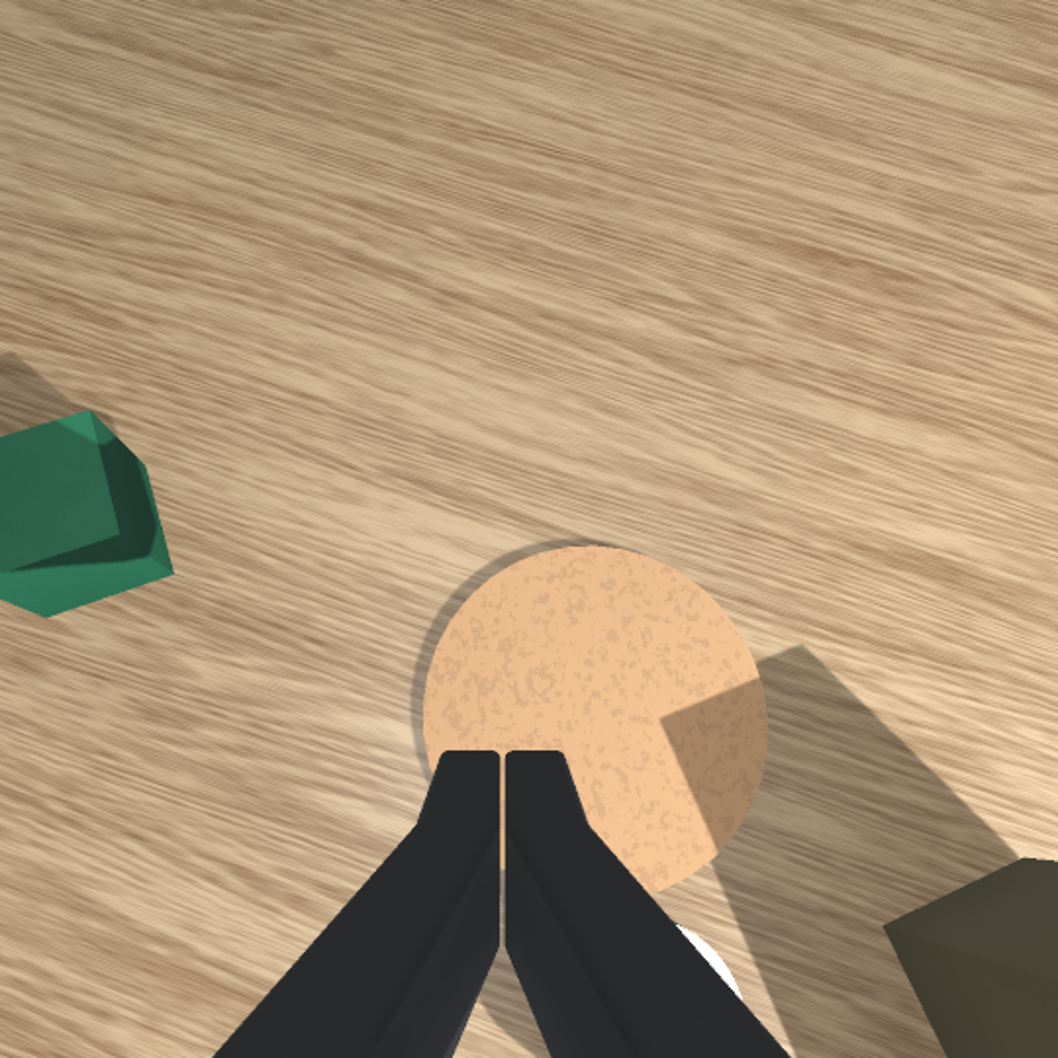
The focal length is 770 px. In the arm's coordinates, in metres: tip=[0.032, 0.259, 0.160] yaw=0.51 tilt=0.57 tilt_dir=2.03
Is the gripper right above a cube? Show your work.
Cube: pixel (55, 516)
Where the gripper would land: (490, 804)
Offset right in the image ~ -0.118 m
Offset up in the image ~ 0.073 m
Image right, in the arm's axes = (cos(yaw), sin(yaw)) = (cos(0.51), sin(0.51)) = (0.873, 0.488)
Image up, in the arm's axes = (-sin(yaw), cos(yaw)) = (-0.488, 0.873)
Move = offset right * image right + offset up * image up = -0.118 * (0.873, 0.488) + 0.073 * (-0.488, 0.873) = (-0.139, 0.006) m
Target = tip + move = (0.032, 0.259) + (-0.139, 0.006) = (-0.107, 0.265) m
Distance to move = sqrt((-0.139)**2 + 0.006**2) = 0.139 m
Lined up (within 0.02 m)? 0.139 >= 0.02, so no
